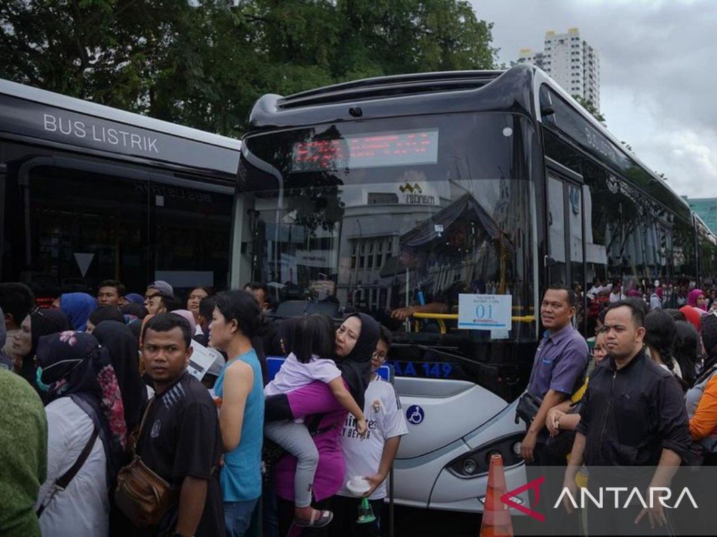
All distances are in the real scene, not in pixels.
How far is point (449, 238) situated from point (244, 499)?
2.51 m

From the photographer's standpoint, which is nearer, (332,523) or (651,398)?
(651,398)

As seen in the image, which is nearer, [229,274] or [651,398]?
[651,398]

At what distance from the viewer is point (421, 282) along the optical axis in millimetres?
5517

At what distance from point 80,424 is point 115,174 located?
5.94 metres

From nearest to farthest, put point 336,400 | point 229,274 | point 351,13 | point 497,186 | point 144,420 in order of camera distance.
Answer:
point 144,420
point 336,400
point 497,186
point 229,274
point 351,13

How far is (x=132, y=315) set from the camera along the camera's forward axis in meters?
6.72

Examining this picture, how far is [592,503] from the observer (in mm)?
3741

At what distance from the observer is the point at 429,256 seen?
553cm

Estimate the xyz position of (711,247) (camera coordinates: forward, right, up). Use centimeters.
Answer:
(2526, 1187, 71)

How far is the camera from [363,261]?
5731 millimetres

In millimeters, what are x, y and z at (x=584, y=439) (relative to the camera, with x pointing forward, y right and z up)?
(3911, 1177, -889)

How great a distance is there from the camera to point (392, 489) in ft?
16.3

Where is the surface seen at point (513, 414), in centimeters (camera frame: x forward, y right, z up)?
(533, 110, -103)

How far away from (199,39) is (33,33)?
4008 millimetres

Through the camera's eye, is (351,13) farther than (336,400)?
Yes

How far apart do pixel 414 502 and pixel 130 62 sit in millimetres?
10957

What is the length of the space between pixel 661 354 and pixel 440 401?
1.52 meters

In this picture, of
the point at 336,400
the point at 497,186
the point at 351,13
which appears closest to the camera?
the point at 336,400

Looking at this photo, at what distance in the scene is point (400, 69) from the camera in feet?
74.0

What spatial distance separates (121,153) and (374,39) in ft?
48.8

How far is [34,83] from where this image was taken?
12.8 m

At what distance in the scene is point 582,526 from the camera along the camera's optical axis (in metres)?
3.44
